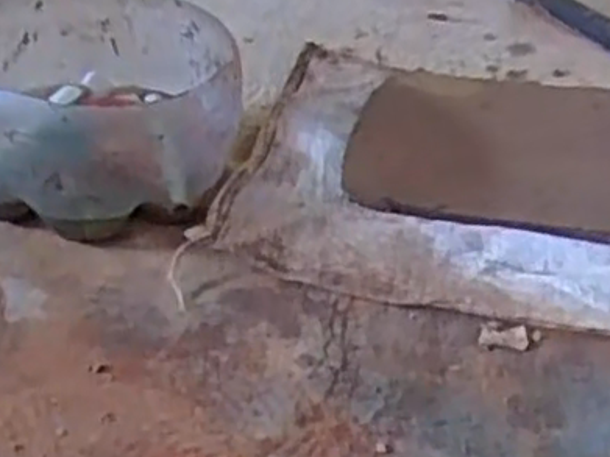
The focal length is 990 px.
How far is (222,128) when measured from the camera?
0.77 m

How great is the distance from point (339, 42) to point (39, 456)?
68.1cm

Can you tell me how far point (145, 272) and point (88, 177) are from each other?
0.08 m

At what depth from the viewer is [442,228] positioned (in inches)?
31.71

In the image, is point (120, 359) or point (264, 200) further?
point (264, 200)

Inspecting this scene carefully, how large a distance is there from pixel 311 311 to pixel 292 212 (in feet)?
0.37

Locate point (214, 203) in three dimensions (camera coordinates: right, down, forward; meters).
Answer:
(-0.073, -0.020, 0.808)

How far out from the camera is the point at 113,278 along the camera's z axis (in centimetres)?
73.3

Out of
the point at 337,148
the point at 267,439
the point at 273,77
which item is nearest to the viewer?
the point at 267,439

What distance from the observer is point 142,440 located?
605 millimetres

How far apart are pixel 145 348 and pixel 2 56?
0.34 m

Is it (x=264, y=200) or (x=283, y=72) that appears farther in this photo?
(x=283, y=72)

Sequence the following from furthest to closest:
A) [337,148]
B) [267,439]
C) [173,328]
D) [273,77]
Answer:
[273,77] > [337,148] > [173,328] > [267,439]

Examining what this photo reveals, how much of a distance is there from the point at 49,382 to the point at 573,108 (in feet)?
1.90

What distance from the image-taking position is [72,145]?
69.0 centimetres

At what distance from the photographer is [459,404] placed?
653 mm

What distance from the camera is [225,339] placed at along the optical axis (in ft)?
2.28

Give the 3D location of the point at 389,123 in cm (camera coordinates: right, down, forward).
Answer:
(7.8, -9.7, 92.4)

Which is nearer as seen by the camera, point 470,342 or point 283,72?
point 470,342

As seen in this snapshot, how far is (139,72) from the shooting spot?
89.9cm

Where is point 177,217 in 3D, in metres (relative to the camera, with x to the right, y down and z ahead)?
(-0.101, -0.008, 0.793)

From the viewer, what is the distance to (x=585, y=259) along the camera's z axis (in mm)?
789

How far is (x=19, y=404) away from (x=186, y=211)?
0.23 meters
